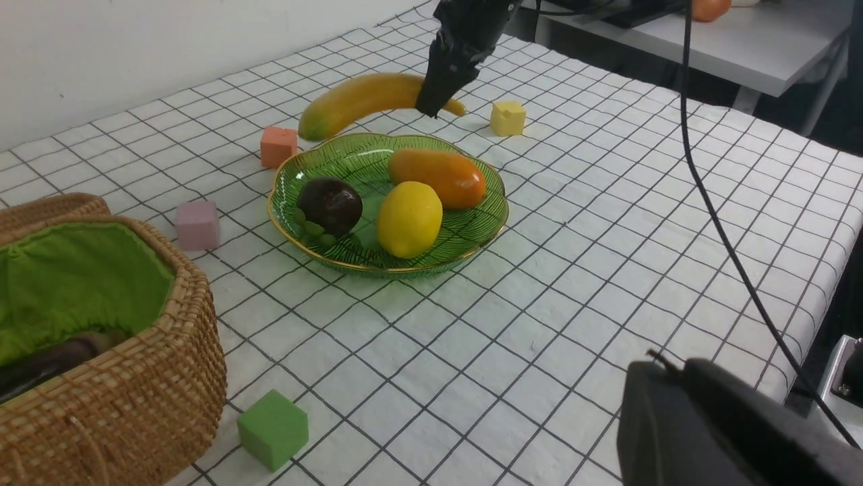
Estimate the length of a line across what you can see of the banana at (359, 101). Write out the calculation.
Actual span ≈ 4.2 cm
Edges: (351, 78), (364, 116)
Span in pixels = √((364 - 351)² + (116 - 78)²) = 40 px
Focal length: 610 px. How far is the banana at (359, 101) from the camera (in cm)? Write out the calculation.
Distance from the camera = focal length · actual span / span in pixels = 610 · 4.2 / 40 = 64.0 cm
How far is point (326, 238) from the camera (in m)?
0.615
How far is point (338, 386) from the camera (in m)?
0.506
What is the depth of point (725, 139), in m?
0.907
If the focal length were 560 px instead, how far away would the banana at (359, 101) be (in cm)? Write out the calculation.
Distance from the camera = focal length · actual span / span in pixels = 560 · 4.2 / 40 = 58.8 cm
